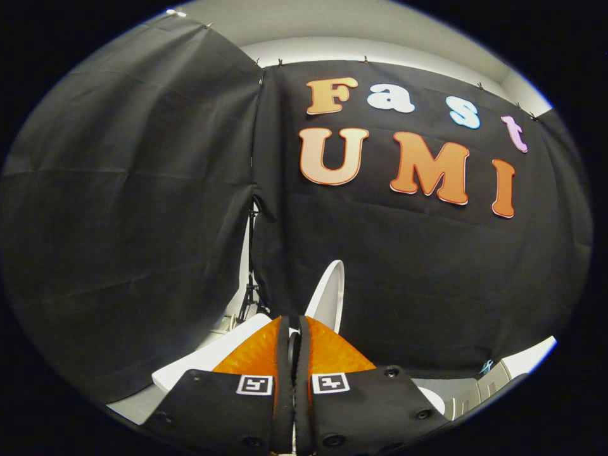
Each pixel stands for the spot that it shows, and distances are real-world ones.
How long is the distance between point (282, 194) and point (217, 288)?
69.2cm

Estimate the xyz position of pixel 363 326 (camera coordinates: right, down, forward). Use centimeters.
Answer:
(34.7, 63.3, 101.8)

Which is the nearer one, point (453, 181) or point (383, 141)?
point (453, 181)

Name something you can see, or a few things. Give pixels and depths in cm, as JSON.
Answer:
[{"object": "dark stand", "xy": [250, 297], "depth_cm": 124.7}]

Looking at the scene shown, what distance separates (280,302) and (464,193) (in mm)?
1296

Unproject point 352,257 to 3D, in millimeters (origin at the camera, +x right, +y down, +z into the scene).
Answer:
(243, 166, 1007)

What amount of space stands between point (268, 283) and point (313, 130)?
42.93 inches

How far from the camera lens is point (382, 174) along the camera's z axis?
0.902 metres

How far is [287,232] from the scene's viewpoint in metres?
1.173

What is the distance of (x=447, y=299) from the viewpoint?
0.824m

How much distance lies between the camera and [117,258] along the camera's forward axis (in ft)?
1.457

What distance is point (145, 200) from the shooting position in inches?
21.36

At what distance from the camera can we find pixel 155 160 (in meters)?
0.555

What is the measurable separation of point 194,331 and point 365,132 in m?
1.407

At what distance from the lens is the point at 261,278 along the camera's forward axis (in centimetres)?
127.0

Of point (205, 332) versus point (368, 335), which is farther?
point (368, 335)

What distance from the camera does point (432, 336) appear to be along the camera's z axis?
33.76 inches

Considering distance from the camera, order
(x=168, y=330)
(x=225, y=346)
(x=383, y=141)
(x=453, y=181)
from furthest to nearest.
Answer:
1. (x=383, y=141)
2. (x=453, y=181)
3. (x=168, y=330)
4. (x=225, y=346)
